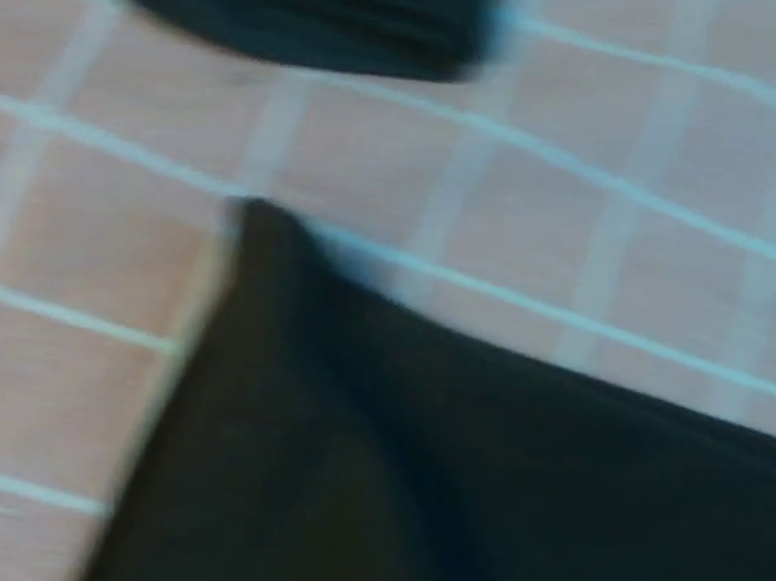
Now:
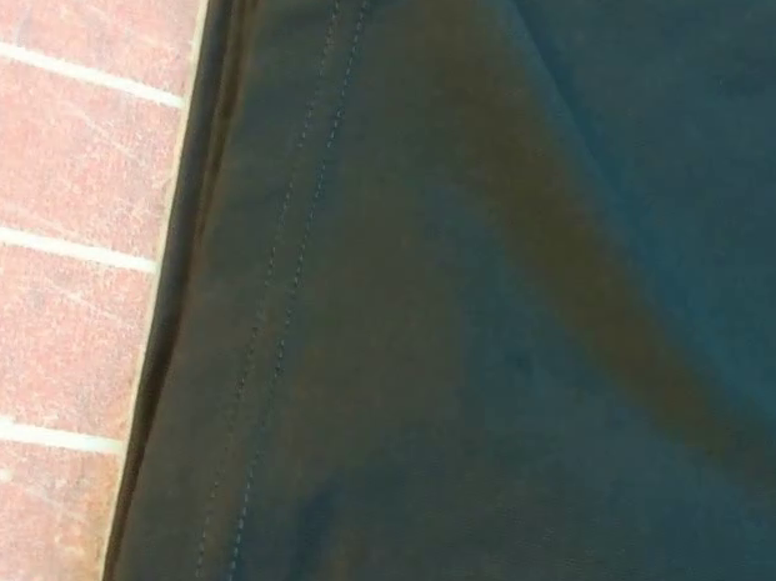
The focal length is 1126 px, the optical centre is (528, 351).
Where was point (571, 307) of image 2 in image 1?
out of view
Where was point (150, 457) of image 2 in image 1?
out of view
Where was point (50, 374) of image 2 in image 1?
out of view
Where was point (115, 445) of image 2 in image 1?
out of view
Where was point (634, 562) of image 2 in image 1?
out of view
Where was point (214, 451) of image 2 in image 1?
out of view
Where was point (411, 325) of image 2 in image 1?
out of view
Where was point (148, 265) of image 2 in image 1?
out of view
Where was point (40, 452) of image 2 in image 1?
out of view
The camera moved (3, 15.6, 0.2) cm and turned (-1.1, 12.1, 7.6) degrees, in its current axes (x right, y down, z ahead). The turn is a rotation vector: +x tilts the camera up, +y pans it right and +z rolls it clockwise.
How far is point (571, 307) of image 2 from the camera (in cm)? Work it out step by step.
Same point in image 1: out of view, so can't triangulate
Depth ≈ 29.4 cm
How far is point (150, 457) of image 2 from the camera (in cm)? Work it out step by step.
Same point in image 1: out of view, so can't triangulate
Depth ≈ 23.7 cm
